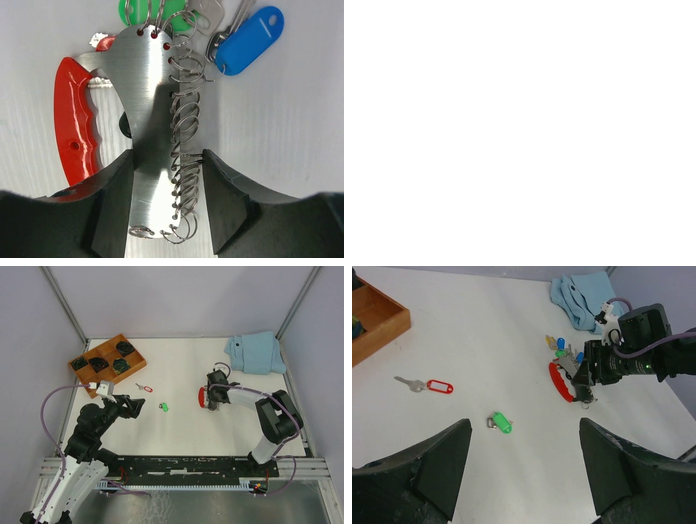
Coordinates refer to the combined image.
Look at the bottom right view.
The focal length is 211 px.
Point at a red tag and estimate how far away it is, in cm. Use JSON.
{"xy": [433, 385], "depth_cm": 39.6}
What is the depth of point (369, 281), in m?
0.457
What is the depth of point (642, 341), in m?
0.350
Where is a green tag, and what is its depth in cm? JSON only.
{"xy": [501, 423], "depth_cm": 40.6}
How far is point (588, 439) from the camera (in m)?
0.124
